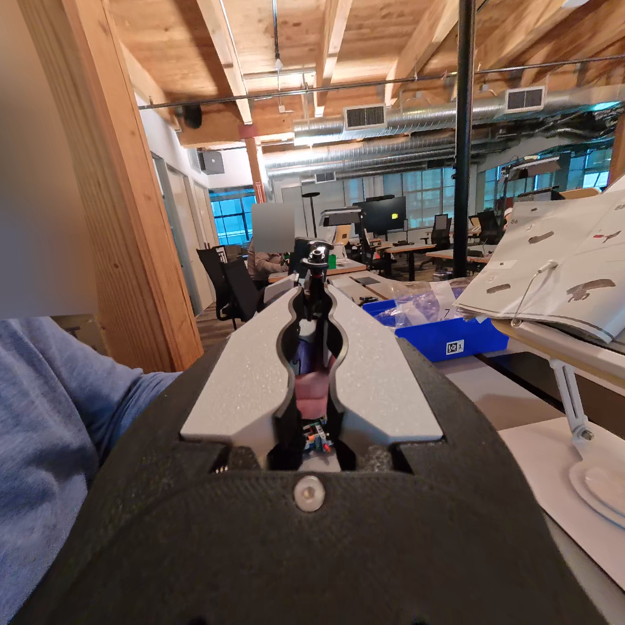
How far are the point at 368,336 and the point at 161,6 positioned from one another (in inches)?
167.97

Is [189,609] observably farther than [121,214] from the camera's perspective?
No

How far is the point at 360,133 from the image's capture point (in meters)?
4.357

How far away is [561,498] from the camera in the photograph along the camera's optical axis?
0.283 meters

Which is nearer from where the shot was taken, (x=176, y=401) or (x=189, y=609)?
(x=189, y=609)

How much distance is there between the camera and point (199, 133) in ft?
15.171

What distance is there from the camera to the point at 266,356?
0.086 metres

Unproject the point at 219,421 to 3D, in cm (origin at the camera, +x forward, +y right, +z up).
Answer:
(6.6, -2.4, -2.7)

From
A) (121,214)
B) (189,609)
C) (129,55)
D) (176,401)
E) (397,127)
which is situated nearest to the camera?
(189,609)

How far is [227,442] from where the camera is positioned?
6.2cm

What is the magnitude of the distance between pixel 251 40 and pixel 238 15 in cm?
39.7

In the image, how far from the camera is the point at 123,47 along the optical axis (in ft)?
9.985

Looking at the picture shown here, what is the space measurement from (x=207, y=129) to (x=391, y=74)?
319.7cm

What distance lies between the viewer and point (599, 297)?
0.238 metres

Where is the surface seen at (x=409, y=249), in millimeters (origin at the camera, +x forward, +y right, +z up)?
(4292, 1585, 1036)

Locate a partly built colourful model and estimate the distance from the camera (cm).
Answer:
(316, 436), 38.4 cm

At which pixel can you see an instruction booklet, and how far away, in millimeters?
(558,270), 306 millimeters

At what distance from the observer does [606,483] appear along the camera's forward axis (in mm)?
283

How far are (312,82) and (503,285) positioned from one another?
17.319 feet
